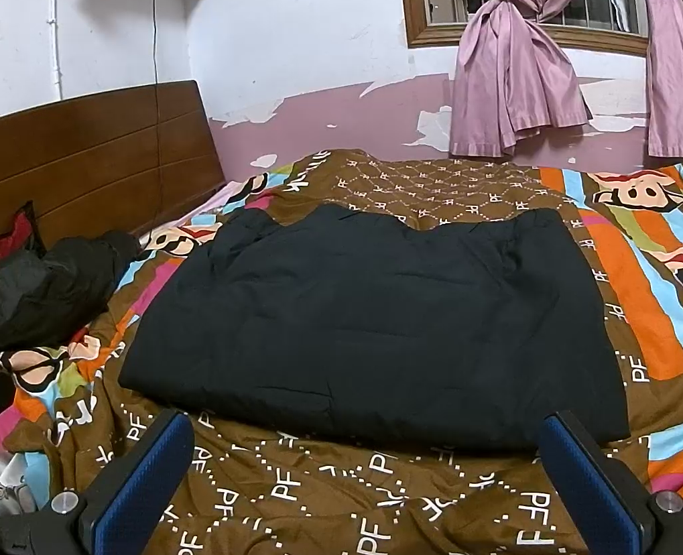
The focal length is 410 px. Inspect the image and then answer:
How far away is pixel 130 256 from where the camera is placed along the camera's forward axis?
925 mm

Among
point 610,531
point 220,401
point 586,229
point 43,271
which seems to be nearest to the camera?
point 610,531

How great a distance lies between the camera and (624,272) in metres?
0.515

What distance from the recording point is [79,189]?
98.6 centimetres

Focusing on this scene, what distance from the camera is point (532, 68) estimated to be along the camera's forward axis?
1.137 metres

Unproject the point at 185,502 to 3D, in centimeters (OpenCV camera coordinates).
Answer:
(-15.2, 21.0, 33.0)

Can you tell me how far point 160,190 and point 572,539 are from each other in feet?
4.728

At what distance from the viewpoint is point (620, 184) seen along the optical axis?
1.065 metres

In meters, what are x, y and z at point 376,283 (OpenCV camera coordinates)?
(0.034, 0.006, 0.400)

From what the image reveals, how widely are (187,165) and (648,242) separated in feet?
4.917

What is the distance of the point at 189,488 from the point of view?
1.149 feet

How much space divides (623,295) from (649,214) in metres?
0.648

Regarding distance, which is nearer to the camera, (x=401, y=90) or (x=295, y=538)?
(x=295, y=538)

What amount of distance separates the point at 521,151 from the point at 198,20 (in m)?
1.415

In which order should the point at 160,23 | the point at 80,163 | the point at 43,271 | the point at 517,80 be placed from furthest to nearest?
1. the point at 160,23
2. the point at 517,80
3. the point at 80,163
4. the point at 43,271

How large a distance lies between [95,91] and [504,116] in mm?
1354

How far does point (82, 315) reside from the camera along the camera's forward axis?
2.177 ft

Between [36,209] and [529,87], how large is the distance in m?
1.507

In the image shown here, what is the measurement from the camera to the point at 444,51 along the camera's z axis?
1.268 m

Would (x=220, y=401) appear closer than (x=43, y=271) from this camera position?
Yes

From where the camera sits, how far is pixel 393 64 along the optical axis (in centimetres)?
134.2

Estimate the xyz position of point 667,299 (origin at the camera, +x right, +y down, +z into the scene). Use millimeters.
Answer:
(465, 26, 454)

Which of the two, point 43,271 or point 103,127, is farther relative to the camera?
point 103,127
